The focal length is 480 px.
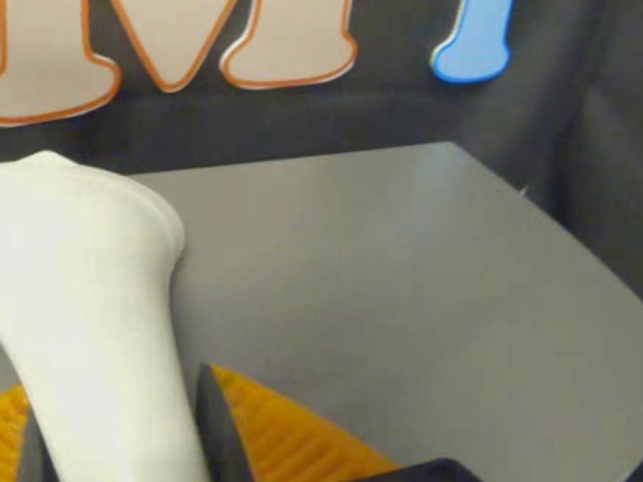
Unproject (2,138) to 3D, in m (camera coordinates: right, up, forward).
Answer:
(-0.254, 0.094, 0.321)

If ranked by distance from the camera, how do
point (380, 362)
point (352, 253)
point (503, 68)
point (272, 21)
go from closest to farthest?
point (380, 362) → point (352, 253) → point (272, 21) → point (503, 68)

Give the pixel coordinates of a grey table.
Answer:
(439,299)

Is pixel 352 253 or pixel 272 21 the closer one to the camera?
pixel 352 253

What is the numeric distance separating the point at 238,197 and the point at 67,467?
0.202 meters

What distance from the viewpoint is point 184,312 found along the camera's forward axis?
0.197 metres

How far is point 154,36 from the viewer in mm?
329

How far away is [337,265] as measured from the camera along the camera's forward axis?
0.818 ft

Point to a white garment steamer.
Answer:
[70, 284]

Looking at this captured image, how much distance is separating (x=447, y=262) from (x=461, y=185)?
0.105 metres

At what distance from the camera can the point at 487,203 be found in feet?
1.129

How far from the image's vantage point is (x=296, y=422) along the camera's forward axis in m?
0.117

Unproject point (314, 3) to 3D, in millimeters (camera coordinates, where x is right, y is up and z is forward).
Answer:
(9, 238, 389)

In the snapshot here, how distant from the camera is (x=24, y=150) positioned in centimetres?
34.0

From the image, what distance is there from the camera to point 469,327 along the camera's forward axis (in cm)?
23.7

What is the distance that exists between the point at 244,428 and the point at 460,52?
55.9 cm

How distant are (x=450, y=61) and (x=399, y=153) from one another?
0.834 ft

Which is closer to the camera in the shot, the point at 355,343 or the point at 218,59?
the point at 355,343

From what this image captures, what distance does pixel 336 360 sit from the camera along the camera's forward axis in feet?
0.661
